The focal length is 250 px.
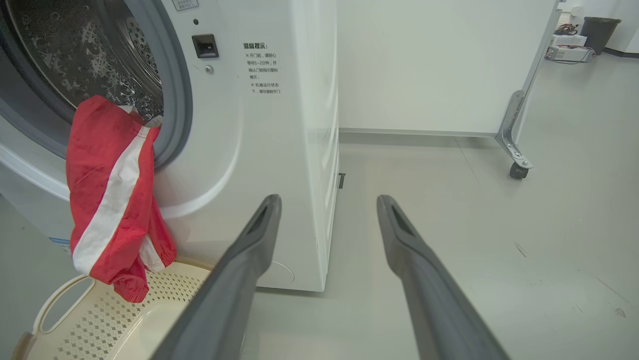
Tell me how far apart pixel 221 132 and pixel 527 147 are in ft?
3.64

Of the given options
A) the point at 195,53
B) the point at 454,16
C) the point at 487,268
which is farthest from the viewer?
the point at 454,16

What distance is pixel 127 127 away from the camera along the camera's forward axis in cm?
33.9

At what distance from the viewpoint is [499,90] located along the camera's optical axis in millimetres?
756

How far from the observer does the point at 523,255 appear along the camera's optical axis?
54.8 cm

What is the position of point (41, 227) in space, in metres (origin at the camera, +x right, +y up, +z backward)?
(-0.543, -0.057, -0.457)

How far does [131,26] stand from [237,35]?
58.6 cm

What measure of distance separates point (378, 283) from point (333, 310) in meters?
0.11

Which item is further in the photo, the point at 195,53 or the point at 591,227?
the point at 591,227

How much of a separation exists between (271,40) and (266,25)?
0.01 meters

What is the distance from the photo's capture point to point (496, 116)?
80.7 cm

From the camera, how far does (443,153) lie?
91.4 cm

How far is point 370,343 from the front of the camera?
43.4 centimetres

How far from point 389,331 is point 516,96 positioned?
0.82 m

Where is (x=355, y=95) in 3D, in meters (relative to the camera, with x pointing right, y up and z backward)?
(0.127, 0.348, -0.823)

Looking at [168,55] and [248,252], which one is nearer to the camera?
[248,252]

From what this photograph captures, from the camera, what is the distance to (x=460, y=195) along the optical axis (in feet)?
2.37

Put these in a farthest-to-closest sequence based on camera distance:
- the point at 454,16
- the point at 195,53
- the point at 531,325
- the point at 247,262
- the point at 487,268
the point at 454,16 > the point at 487,268 > the point at 531,325 > the point at 195,53 > the point at 247,262

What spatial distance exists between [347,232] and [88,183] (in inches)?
20.20

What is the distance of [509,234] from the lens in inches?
23.55

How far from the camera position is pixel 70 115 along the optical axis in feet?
1.27

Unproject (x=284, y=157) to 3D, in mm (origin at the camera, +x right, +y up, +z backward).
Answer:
(-40, 48, -289)
